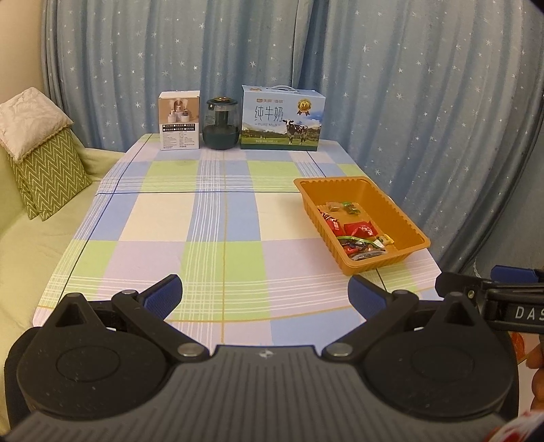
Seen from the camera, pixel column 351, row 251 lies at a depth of 46.1 centimetres.
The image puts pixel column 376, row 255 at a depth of 44.2 centimetres.
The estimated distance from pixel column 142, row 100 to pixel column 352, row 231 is 113.2 centimetres.
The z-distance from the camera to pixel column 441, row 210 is 110.5 centimetres.
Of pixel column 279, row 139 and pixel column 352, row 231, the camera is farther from pixel column 279, row 139.
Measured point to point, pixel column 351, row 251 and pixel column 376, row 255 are 5.0 centimetres apart.
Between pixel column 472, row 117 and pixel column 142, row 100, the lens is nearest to pixel column 472, row 117.
